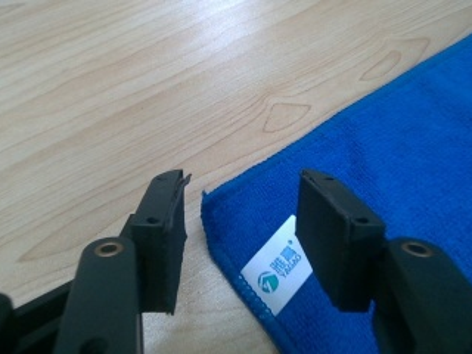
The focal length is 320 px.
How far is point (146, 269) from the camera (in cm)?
7.4
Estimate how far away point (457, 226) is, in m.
0.14
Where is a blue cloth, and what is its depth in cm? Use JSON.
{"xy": [419, 146], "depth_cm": 16.0}
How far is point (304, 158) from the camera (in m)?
0.16
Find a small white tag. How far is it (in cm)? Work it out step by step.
Position in the image: (276, 272)
Endpoints: (264, 246), (303, 282)
Size in pixels = sqrt((303 - 264)^2 + (282 - 246)^2) = 53 px
Actual size: about 2.1 cm
Depth = focal length * actual size / size in pixels = 320 * 2.1 / 53 = 12.7 cm
